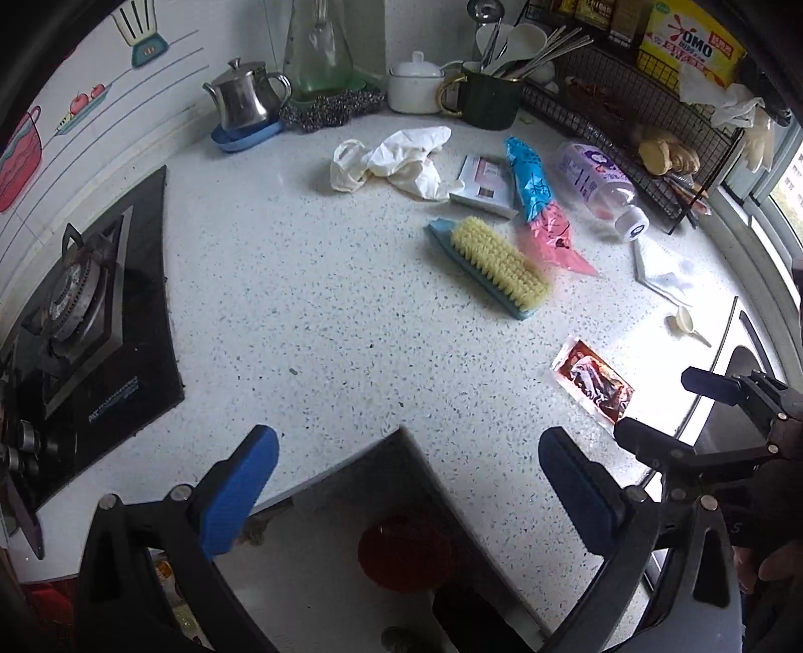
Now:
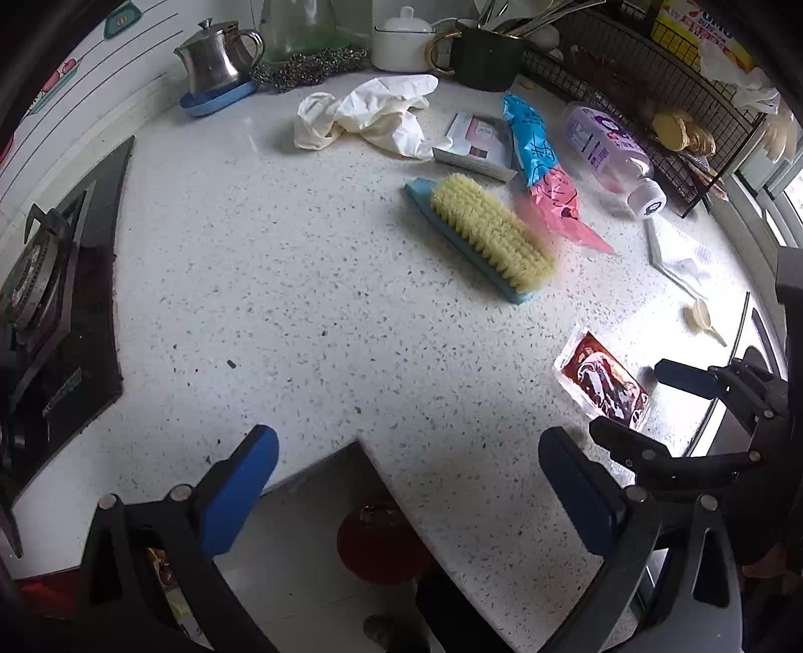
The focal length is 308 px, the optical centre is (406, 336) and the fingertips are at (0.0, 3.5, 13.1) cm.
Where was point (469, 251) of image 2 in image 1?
[482, 279]
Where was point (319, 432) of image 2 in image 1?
[370, 422]
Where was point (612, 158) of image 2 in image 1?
[601, 189]
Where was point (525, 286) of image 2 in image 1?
[527, 305]
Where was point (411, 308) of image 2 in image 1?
[439, 326]
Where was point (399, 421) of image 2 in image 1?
[433, 412]
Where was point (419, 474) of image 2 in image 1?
[450, 453]
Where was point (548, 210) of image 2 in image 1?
[544, 243]
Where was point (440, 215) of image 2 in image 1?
[459, 250]
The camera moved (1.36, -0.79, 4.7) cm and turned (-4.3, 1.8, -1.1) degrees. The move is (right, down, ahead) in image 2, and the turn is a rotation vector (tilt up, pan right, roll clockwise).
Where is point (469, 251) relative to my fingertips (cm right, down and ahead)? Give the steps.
Match in image 1: (482, 279)
Lens distortion: small
Without the rotation = (482, 279) rotated by (4.3, -1.8, 1.1) degrees = (474, 257)
Parallax in y = 257 - 251 = 6 px, too small to triangulate
Depth by eye ≈ 17.4 cm
Right of the camera ≈ 3.7 cm
Down from the camera ≈ -5.1 cm
Offset = (right, down, depth) - fingertips = (3.7, -5.1, 17.4) - (0.0, 3.5, 13.1) = (3.7, -8.6, 4.3) cm
Is that point where the fingertips would close? no
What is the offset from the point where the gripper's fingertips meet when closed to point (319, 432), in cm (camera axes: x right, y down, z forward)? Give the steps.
Match in image 1: (370, 422)
Lens distortion: too large to triangulate
Depth by eye ≈ 14.4 cm
Right of the camera ≈ -4.3 cm
Down from the camera ≈ 4.8 cm
Offset = (right, down, depth) - fingertips = (-4.3, 4.8, 14.4) - (0.0, 3.5, 13.1) = (-4.3, 1.3, 1.3) cm
Is that point where the fingertips would close? maybe
